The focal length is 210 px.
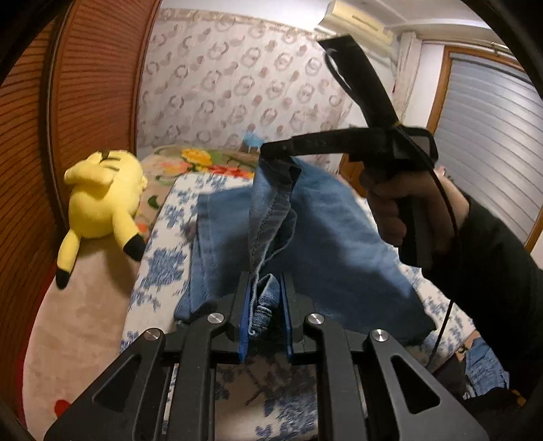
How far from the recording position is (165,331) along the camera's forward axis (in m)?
0.17

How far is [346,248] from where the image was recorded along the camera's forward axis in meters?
0.25

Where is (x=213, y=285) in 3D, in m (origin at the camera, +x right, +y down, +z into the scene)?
(-0.053, 0.058, 0.204)

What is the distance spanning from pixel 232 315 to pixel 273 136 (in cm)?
220.9

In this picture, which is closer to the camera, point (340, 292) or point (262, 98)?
point (340, 292)

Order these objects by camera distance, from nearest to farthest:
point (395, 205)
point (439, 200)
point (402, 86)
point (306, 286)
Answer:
1. point (439, 200)
2. point (395, 205)
3. point (306, 286)
4. point (402, 86)

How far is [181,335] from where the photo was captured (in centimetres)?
7.1

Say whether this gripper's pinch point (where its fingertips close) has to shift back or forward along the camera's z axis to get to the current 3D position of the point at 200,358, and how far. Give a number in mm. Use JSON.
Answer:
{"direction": "back", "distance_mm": 75}

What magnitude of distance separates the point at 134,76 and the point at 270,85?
1.37 meters

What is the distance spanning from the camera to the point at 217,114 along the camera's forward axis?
5.942 feet

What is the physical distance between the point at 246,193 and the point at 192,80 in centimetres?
194.2

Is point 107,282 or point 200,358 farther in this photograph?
point 107,282

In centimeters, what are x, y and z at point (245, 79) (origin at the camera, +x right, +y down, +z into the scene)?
(-19.0, -142.1, 164.4)

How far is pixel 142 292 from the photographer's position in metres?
0.19

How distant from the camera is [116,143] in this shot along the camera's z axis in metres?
0.80

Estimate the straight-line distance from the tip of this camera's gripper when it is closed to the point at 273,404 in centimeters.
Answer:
11.7

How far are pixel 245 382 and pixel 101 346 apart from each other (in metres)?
0.35

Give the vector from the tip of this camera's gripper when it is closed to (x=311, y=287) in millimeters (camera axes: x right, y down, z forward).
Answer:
(48, 26, 76)

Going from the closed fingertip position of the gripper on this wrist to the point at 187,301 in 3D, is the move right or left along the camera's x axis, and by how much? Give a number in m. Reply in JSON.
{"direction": "left", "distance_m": 0.077}

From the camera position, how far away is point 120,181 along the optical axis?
50.0cm

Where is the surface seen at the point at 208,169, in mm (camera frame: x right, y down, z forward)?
(-325, -333, 1139)

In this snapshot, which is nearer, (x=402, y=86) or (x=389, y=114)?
(x=389, y=114)

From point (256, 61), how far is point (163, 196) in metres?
1.71

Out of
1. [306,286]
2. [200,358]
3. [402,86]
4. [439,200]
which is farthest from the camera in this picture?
[402,86]

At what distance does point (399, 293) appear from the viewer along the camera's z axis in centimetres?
21.1

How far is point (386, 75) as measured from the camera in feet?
5.53

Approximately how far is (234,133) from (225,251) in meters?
2.00
